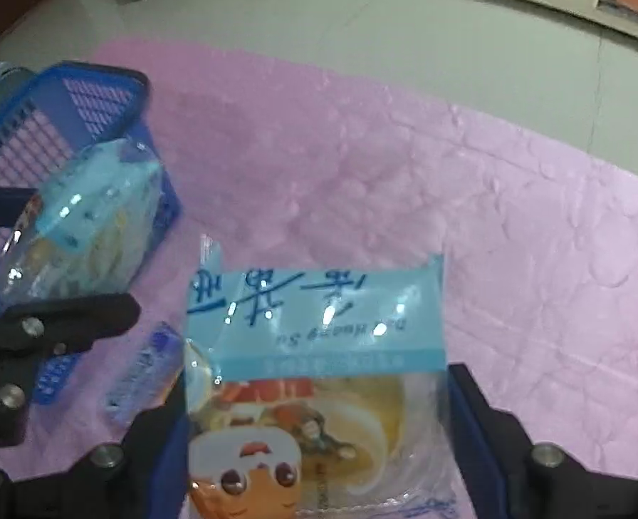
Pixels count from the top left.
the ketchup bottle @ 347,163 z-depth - Not in the image
depth difference (the surface at 318,103 farther than the surface at 272,507) - 314mm
matching pack pixel - 317,364
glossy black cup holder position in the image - No glossy black cup holder visible
